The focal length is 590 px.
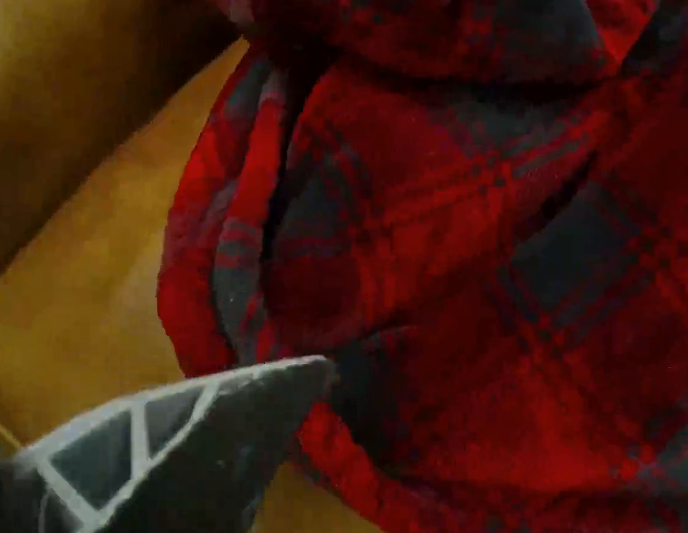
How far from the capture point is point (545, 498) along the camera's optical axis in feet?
0.64

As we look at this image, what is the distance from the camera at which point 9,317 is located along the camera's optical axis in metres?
0.35

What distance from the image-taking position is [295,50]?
0.27 metres

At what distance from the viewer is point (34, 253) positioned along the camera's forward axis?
0.37 metres

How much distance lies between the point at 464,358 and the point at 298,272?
0.07m

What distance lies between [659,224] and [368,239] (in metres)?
0.11

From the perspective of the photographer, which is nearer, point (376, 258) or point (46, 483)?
point (46, 483)

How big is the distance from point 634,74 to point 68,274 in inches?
12.57

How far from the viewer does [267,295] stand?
239mm

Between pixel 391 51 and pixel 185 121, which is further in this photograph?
pixel 185 121

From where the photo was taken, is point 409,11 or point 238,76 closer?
point 409,11

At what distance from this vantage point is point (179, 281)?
250mm

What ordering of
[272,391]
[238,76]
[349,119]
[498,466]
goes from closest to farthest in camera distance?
[272,391], [498,466], [349,119], [238,76]

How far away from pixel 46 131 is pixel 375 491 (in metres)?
0.29

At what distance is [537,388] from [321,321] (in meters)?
0.09

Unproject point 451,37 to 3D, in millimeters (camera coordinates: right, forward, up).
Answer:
(38, 218, 88)

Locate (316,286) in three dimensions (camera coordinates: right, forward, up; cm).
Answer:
(-1.1, 23.6, -0.8)

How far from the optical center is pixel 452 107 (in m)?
0.24

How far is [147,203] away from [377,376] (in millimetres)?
200

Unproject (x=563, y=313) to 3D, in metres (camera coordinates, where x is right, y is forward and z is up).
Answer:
(0.076, 0.200, -0.018)

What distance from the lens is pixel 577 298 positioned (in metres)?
0.20

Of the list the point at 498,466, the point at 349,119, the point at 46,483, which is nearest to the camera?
the point at 46,483

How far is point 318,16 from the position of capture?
221 millimetres
